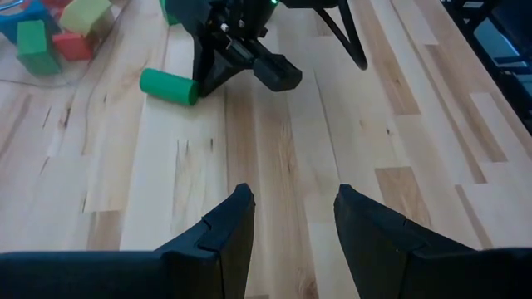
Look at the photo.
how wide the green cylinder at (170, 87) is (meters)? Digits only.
0.031
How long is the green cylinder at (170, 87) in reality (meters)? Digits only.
0.068
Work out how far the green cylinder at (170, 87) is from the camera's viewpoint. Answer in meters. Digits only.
0.307
